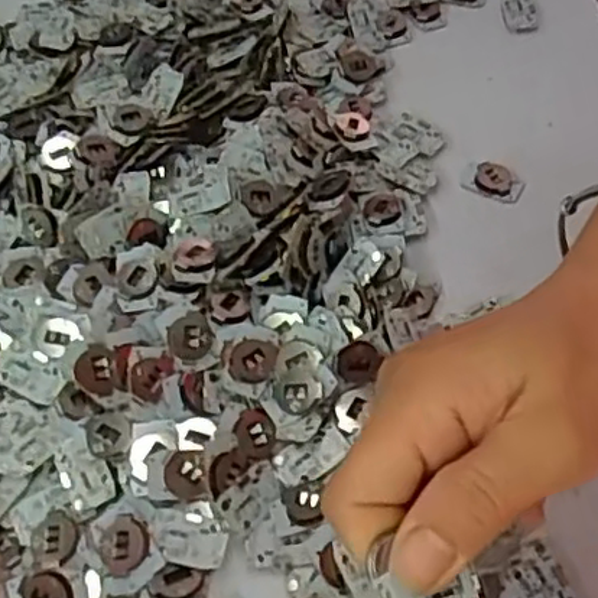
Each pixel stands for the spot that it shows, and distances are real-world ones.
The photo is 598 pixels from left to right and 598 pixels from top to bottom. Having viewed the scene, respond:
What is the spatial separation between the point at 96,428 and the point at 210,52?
21.8 cm

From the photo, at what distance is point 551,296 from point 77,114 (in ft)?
0.906

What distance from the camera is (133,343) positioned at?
34.5 cm

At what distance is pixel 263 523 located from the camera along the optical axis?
12.55 inches

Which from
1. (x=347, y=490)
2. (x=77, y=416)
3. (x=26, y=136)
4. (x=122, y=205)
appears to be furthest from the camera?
(x=26, y=136)

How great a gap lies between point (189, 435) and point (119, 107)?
178 millimetres

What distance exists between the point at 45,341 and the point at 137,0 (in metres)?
0.230

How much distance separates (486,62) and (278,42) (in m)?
0.115

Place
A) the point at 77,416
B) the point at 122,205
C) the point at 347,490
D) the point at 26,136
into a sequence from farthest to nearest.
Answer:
the point at 26,136 > the point at 122,205 > the point at 77,416 > the point at 347,490

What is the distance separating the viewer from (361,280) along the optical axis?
357 mm

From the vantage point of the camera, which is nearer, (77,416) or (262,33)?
(77,416)

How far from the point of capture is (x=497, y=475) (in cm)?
22.0

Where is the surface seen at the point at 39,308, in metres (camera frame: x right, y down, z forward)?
(-0.111, 0.003, 0.366)

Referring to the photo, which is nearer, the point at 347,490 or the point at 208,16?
the point at 347,490

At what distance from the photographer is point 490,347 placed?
23.8cm

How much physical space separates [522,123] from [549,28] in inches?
2.99

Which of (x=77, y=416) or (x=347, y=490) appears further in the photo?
(x=77, y=416)

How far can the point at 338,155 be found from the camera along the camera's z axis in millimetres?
396

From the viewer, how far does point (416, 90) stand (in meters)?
0.431

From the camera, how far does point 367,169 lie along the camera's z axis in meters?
0.398

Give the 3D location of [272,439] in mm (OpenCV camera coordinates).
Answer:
(-10, 56, 334)

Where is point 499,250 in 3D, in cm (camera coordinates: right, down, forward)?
(9.4, -2.3, 37.7)

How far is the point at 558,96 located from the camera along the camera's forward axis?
42.3cm
